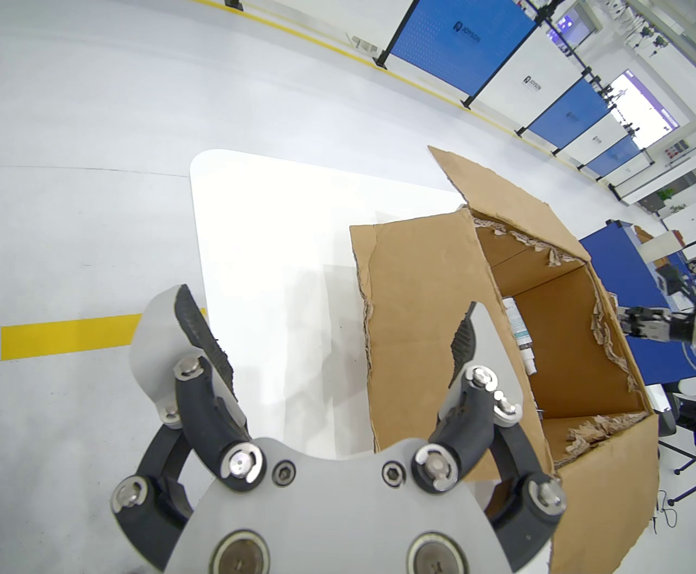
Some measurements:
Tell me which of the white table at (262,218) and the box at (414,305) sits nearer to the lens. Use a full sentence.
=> Comparing the white table at (262,218) and the box at (414,305), the smaller distance from the camera belongs to the box.
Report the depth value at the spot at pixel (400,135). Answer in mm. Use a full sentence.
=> The camera sees the spot at pixel (400,135) at a depth of 2124 mm.
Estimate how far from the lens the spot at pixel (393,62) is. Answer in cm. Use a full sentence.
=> From where the picture was taken, the spot at pixel (393,62) is about 262.0 cm away.
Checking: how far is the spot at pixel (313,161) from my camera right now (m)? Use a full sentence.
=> From where the picture was taken, the spot at pixel (313,161) is about 1.492 m away.
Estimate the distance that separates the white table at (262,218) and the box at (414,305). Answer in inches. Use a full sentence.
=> The box at (414,305) lies at a distance from the white table at (262,218) of about 8.6 in.
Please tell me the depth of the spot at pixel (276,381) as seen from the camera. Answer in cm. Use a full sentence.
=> Measured from the camera, the spot at pixel (276,381) is 25.7 cm away.
